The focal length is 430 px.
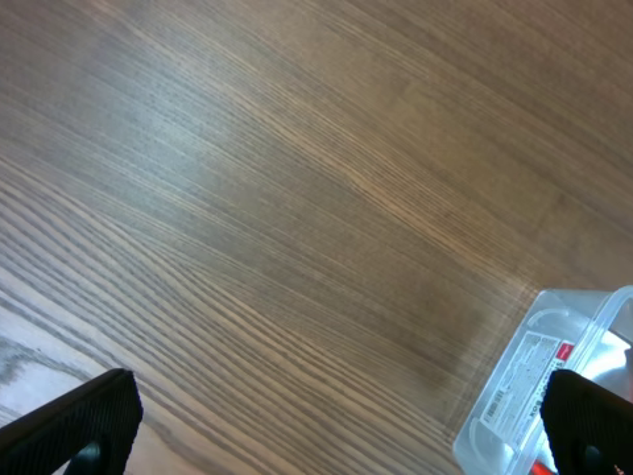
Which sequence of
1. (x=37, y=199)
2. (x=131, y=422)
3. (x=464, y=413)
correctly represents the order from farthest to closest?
(x=464, y=413), (x=37, y=199), (x=131, y=422)

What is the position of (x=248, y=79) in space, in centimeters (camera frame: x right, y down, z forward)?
(-5.2, -12.2, 33.5)

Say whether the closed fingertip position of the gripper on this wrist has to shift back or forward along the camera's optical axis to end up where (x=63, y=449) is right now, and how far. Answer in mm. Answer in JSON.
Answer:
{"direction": "back", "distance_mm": 21}

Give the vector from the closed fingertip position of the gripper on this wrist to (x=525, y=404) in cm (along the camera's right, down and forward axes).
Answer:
(13.6, 7.9, 18.4)

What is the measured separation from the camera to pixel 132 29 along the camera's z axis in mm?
328

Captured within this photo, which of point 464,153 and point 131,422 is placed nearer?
point 131,422

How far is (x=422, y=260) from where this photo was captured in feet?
1.127

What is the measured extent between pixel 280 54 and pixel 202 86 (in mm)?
65

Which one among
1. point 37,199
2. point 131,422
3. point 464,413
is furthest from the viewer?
point 464,413

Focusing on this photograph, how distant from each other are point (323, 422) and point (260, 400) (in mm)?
53

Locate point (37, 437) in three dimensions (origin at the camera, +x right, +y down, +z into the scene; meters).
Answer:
(-0.043, 0.031, 0.068)

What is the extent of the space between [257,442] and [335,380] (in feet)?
0.245

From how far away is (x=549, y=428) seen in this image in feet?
0.295

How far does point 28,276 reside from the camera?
0.318m

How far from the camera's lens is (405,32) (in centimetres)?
34.7

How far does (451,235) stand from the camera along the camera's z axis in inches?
13.63

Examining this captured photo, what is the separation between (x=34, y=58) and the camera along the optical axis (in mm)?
322

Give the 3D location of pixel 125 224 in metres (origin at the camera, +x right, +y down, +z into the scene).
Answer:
(-0.139, -0.009, 0.324)

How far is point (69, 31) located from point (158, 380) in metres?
0.265

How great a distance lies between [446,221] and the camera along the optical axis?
1.135 feet

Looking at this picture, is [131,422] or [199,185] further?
[199,185]

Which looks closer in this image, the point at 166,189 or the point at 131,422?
the point at 131,422

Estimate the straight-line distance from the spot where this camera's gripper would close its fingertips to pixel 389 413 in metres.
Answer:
0.271

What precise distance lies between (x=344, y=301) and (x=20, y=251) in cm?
23.7

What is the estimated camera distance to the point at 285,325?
0.333 m

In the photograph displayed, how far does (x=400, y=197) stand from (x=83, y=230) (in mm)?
239

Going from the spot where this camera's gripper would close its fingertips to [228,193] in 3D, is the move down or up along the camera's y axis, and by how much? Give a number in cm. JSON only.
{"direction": "up", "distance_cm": 6.8}
